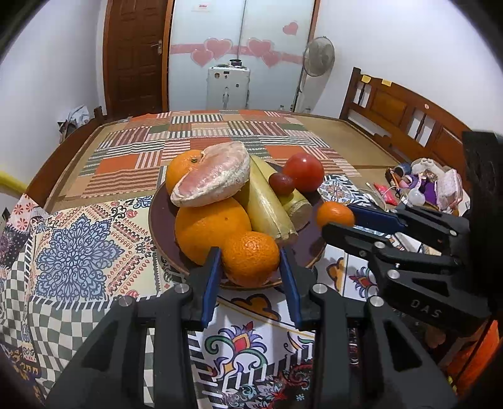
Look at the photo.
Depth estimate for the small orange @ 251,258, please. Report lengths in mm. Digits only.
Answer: 105
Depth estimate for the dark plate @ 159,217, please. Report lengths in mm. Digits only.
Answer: 180
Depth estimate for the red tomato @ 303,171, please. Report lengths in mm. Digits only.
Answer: 208
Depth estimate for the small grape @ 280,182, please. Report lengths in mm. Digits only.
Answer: 186
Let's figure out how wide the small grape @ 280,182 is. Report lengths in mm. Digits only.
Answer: 21
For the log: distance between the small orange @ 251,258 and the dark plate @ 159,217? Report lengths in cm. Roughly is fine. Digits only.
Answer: 12
